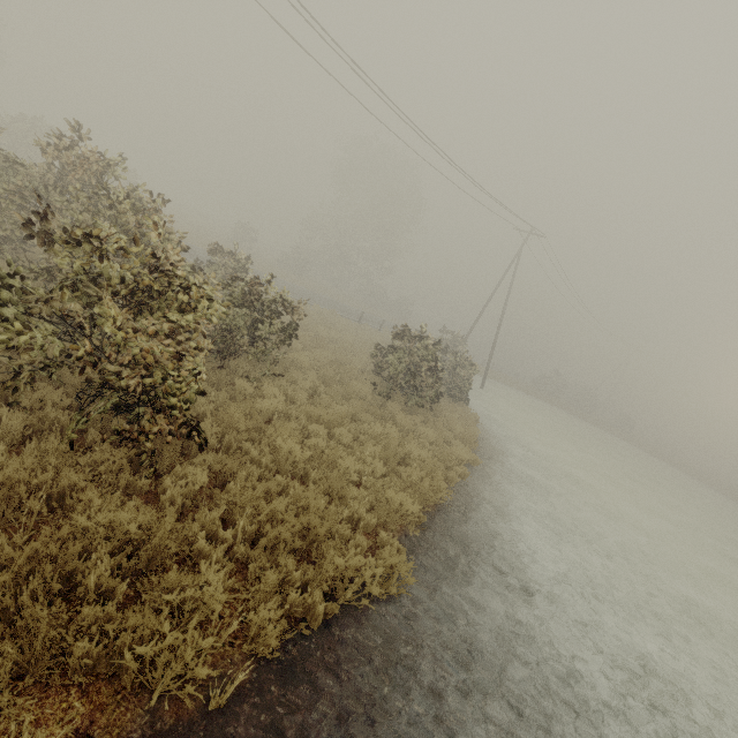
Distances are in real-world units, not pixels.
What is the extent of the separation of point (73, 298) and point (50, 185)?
7026mm

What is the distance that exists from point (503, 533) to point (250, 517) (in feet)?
20.6

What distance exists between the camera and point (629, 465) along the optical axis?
28.8m

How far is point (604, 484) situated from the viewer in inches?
741

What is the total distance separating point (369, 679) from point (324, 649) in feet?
1.89

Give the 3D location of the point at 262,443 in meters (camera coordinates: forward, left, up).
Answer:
(6.70, 1.94, -1.35)

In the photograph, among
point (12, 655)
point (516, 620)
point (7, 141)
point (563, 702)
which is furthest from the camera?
point (7, 141)

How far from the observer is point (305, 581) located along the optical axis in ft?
14.9

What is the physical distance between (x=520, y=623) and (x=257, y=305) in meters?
8.53

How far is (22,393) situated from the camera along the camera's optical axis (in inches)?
205

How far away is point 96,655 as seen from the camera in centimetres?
297

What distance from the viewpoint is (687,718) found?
5906 mm

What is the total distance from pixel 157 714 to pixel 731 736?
348 inches

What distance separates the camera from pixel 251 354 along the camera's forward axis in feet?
31.0

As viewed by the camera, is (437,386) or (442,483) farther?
(437,386)

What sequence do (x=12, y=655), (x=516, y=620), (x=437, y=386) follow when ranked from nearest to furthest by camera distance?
1. (x=12, y=655)
2. (x=516, y=620)
3. (x=437, y=386)

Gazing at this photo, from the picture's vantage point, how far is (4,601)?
2920 mm

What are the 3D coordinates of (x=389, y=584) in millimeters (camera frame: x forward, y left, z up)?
(4969, -272, -2896)

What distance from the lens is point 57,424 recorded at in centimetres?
473

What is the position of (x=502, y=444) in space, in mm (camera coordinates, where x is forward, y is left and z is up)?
(15953, -5758, -3265)

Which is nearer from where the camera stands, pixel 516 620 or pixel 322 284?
pixel 516 620

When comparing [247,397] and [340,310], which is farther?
[340,310]
